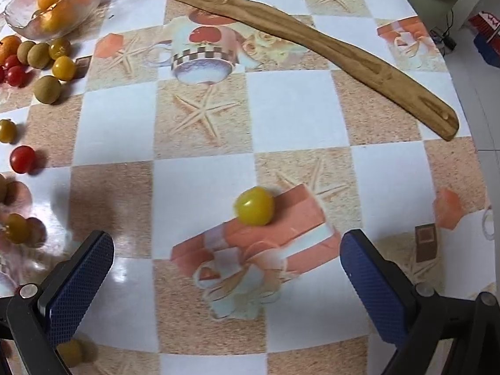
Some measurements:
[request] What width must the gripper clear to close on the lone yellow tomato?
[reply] 2.4 centimetres.
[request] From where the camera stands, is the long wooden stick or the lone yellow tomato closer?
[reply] The lone yellow tomato.
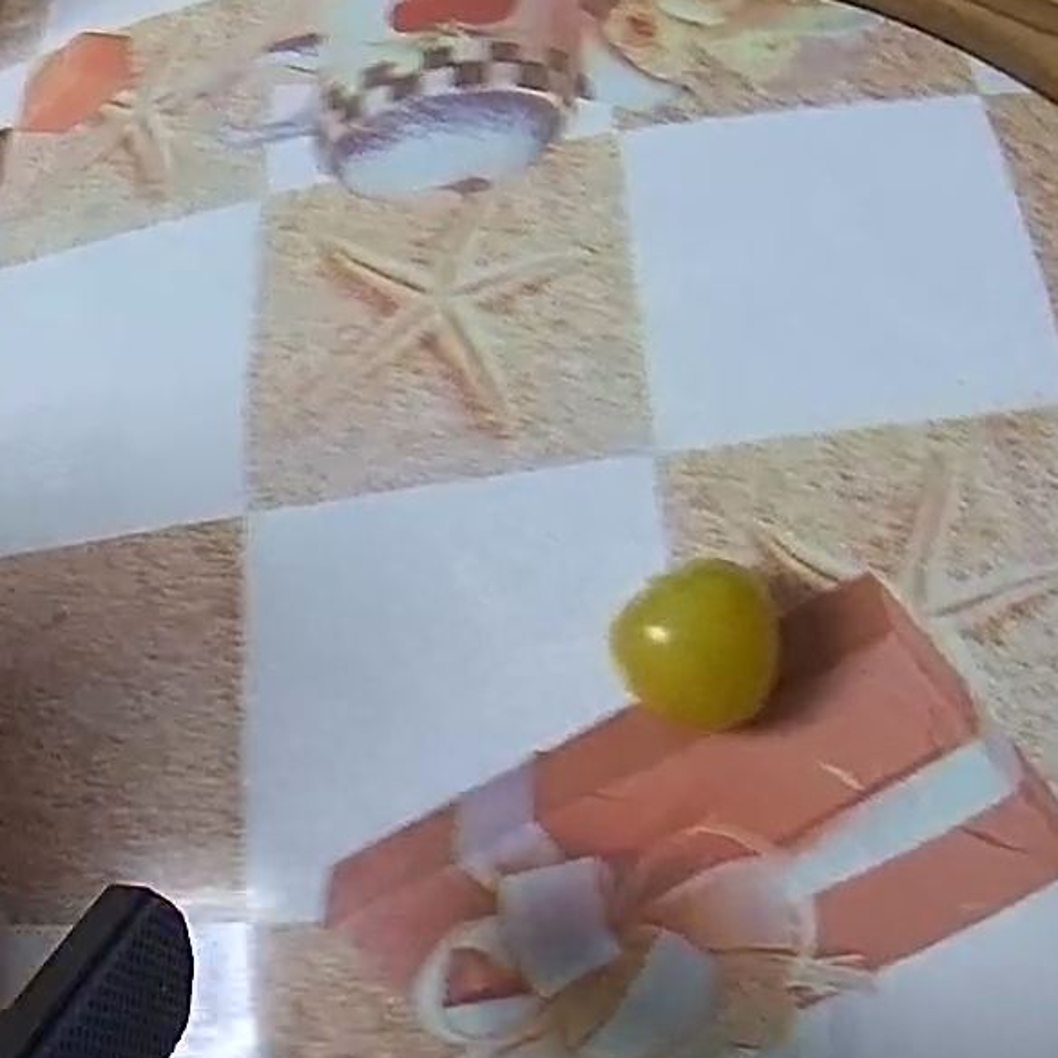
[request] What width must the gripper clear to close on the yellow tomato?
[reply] 2.3 centimetres.
